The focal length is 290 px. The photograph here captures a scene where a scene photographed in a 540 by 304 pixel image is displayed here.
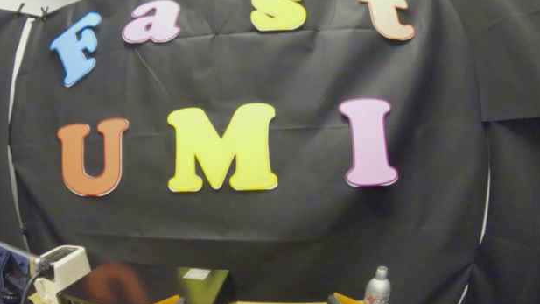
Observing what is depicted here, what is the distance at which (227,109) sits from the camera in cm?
86.5

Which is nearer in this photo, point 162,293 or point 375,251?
point 162,293

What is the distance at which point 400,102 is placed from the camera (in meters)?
0.820

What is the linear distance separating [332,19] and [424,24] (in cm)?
37.8

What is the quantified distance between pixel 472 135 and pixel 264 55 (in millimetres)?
772

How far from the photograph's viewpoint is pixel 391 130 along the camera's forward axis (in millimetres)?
813

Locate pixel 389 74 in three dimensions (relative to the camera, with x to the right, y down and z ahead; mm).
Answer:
(398, -304, 843)

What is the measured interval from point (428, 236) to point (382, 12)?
932mm

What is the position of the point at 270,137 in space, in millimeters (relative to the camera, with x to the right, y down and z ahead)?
(1, -51, 846)

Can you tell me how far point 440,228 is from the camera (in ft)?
2.518

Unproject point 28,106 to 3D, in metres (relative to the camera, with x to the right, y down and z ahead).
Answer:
(-0.987, -0.274, 0.822)

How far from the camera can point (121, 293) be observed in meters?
0.420

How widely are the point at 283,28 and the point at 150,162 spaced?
2.252 feet

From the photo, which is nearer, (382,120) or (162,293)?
(162,293)

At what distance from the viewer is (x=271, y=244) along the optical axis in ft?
2.639

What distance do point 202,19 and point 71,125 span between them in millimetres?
645

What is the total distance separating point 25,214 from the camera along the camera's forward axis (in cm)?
79.1

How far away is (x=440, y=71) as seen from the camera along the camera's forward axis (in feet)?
2.711

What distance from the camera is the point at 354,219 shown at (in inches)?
31.28

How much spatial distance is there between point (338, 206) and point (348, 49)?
0.586 metres

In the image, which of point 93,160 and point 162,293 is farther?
point 93,160
